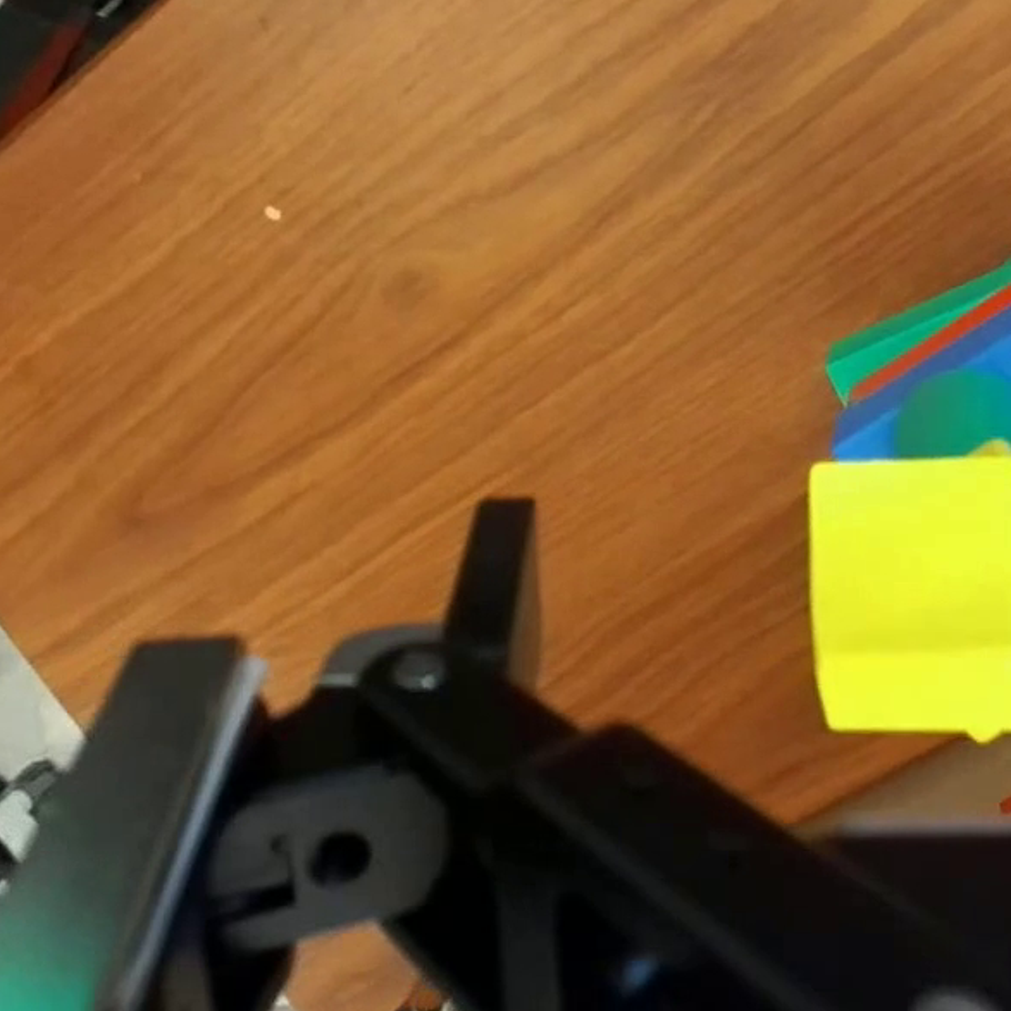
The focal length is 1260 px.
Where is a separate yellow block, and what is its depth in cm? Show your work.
Pixel: (968, 605)
Edge pixels: (956, 458), (988, 739)
Apparent size = √((988 - 956)² + (739 - 458)²) = 283 px
True size ≈ 4.1 cm
Distance = focal length · true size / apparent size = 1260 · 4.1 / 283 = 18.3 cm
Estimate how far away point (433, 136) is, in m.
0.398
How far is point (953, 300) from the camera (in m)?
0.334
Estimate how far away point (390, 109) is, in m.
0.398
